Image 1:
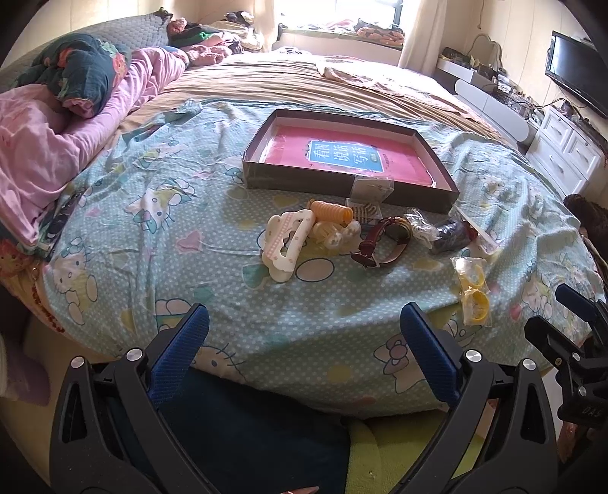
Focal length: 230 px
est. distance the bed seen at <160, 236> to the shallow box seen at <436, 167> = 0.430 m
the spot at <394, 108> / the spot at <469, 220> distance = 0.515 m
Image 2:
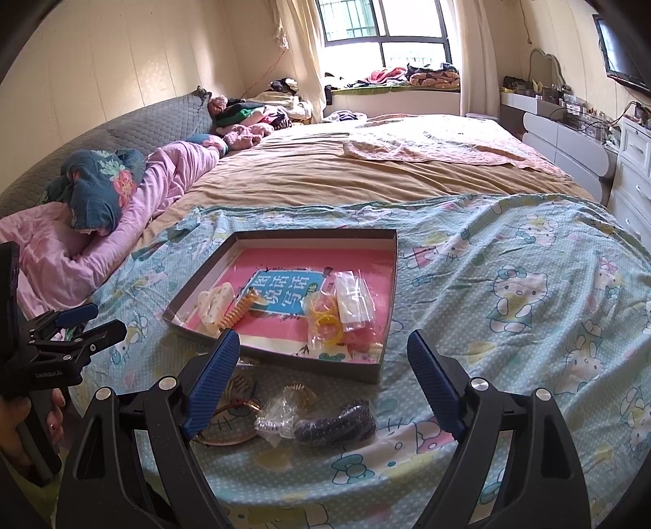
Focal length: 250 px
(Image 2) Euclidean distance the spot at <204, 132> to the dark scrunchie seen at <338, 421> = 2.238 m
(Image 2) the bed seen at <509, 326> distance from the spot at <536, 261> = 0.145 m
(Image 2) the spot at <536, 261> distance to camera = 0.281 m
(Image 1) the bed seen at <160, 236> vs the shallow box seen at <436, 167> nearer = the bed
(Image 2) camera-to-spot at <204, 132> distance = 1.713 m
